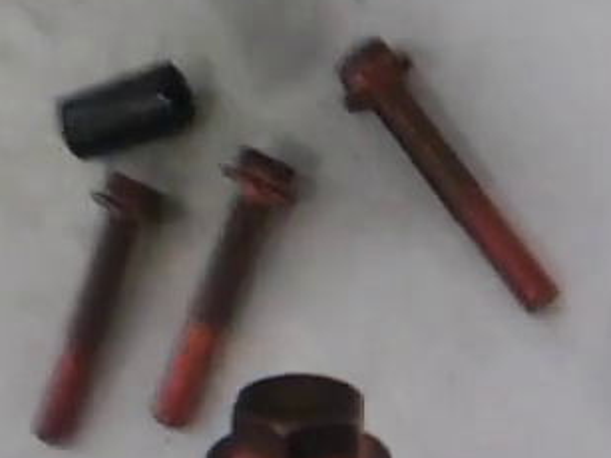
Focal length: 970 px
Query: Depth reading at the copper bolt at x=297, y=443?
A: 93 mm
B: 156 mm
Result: A
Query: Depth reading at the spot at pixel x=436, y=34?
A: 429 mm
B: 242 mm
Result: B
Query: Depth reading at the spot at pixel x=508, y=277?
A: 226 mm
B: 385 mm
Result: A
